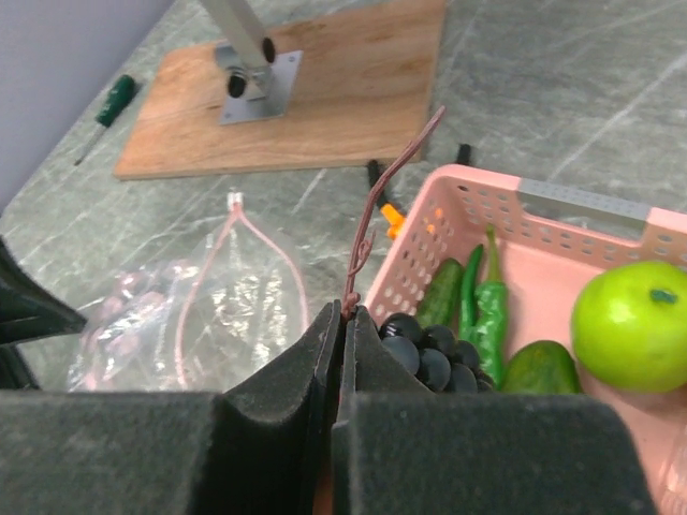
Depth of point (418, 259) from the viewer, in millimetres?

353

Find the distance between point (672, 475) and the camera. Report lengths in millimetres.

263

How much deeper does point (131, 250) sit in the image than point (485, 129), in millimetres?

154

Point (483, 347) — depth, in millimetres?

337

